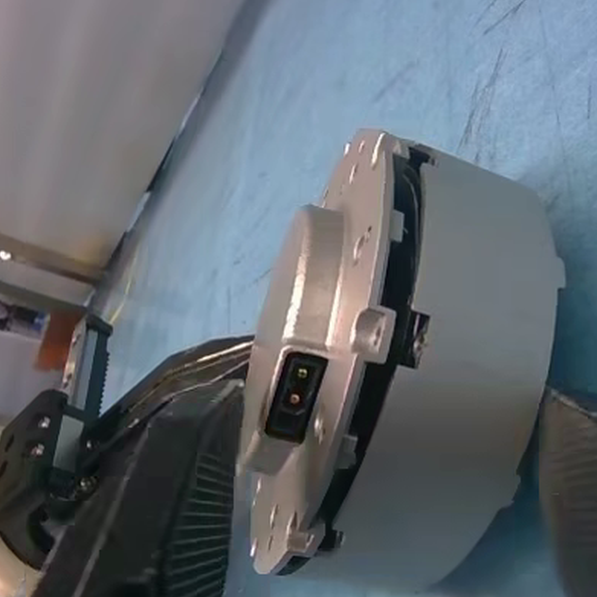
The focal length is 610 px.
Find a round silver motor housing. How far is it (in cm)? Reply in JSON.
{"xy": [405, 336], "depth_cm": 9.6}
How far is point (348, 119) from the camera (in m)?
0.27
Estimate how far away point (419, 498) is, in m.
0.10
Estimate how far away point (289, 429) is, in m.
0.11
